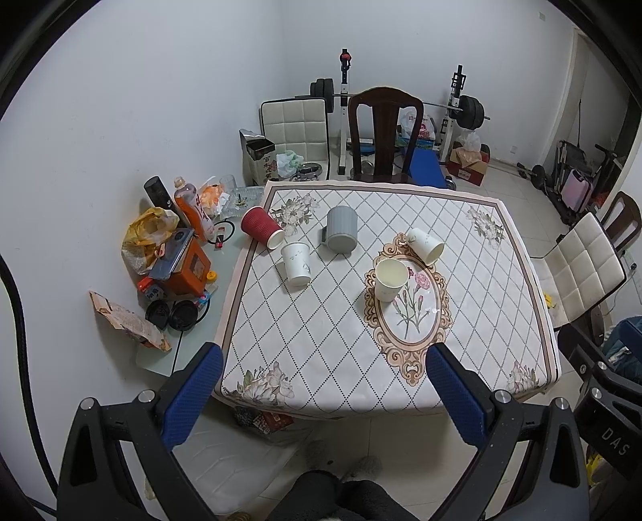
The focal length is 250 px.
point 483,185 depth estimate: 1984mm.
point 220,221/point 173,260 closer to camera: Point 173,260.
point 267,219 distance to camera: 646mm.
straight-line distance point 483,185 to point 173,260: 2605mm.
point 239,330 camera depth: 544mm.
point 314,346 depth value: 516mm.
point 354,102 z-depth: 1067mm.
